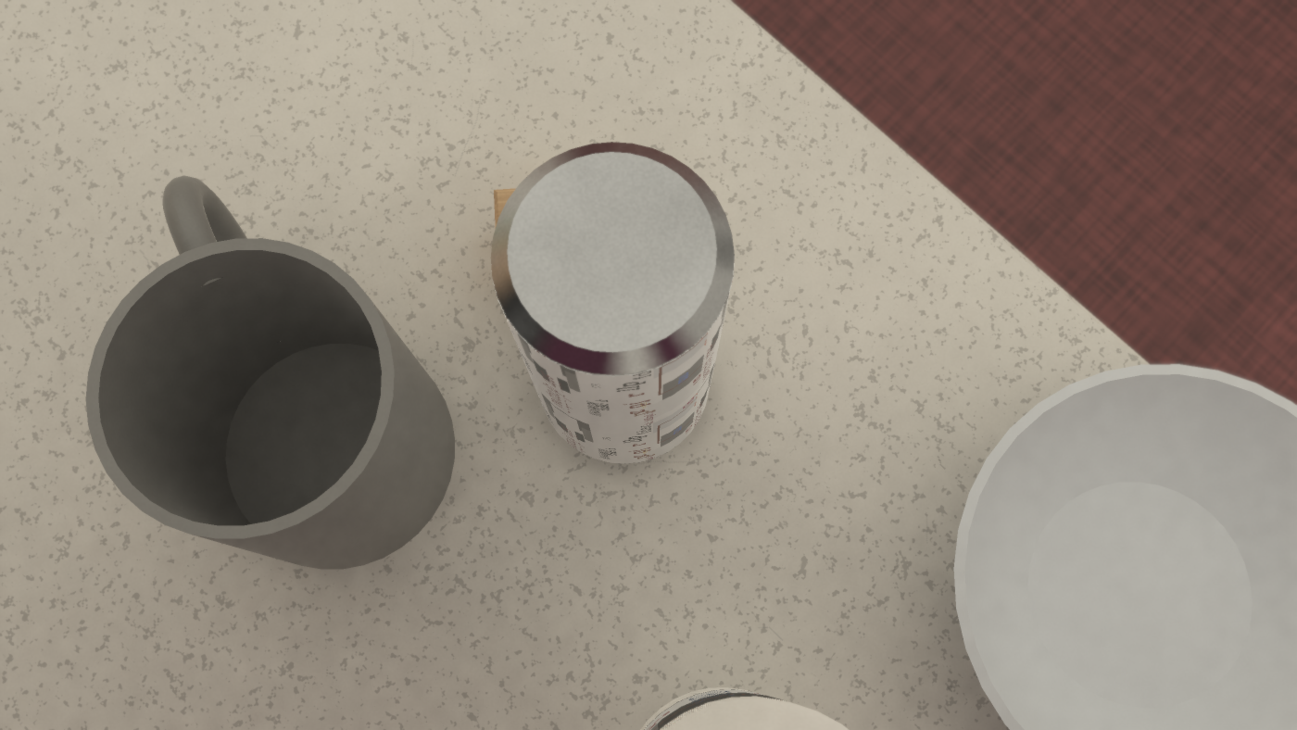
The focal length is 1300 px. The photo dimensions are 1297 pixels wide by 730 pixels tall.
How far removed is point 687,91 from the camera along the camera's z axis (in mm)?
432

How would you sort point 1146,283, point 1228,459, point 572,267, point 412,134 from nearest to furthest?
point 572,267 < point 1228,459 < point 412,134 < point 1146,283

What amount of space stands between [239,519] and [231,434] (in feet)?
0.100

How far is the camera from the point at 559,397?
0.323 meters

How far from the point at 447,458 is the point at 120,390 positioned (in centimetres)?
10.1

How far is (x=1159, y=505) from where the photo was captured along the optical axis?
39.7 cm

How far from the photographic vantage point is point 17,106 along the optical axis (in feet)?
1.416

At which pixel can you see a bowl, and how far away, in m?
(1137, 557), 0.394 m

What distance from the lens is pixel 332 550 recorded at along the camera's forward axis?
1.157ft

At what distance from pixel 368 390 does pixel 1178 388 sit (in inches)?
9.55

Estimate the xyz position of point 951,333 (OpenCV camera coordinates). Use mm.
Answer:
(96, -10, 414)

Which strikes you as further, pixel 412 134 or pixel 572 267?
pixel 412 134

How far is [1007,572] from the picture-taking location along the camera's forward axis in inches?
15.24

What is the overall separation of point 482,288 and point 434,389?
0.045 m

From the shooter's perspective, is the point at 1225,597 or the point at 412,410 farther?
the point at 1225,597

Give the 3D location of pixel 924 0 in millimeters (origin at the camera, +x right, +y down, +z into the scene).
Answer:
(250, -331, 1183)

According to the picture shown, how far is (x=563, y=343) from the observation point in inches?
10.84

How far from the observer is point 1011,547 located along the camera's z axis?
15.30 inches
